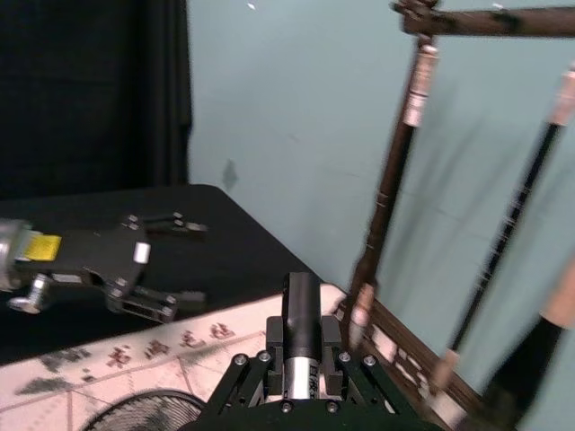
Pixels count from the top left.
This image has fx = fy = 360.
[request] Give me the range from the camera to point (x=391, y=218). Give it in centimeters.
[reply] 29.8
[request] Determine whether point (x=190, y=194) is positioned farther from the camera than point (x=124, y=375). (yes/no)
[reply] Yes
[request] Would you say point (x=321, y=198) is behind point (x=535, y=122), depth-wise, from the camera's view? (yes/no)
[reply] Yes
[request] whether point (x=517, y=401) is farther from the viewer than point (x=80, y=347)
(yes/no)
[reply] No
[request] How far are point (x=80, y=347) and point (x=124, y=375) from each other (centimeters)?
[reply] 6.4
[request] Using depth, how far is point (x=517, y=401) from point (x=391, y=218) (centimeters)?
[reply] 15.0
